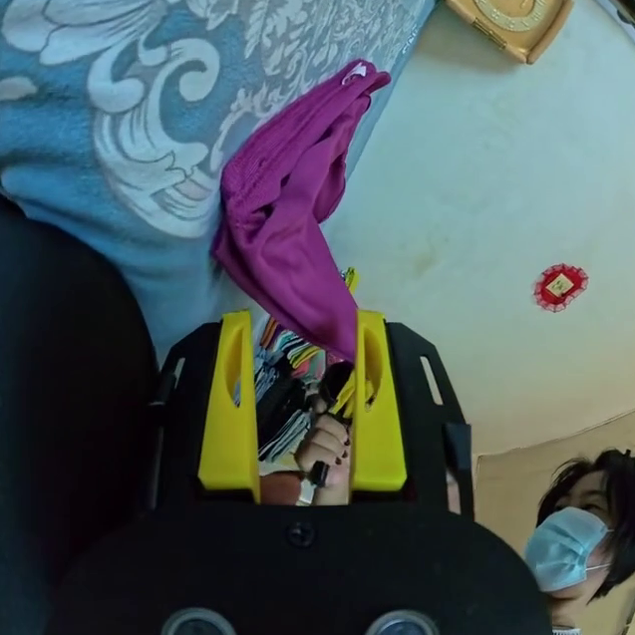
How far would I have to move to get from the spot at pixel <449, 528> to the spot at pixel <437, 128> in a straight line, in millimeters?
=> About 1407 mm.
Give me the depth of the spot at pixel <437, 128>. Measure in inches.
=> Approximately 40.2 in.
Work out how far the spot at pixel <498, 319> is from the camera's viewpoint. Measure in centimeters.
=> It's about 172.5 cm away.
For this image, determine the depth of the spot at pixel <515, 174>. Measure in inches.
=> Approximately 40.6 in.
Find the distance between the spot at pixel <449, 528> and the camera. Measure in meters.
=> I'd say 0.047 m.
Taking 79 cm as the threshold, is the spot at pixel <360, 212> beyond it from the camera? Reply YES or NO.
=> YES
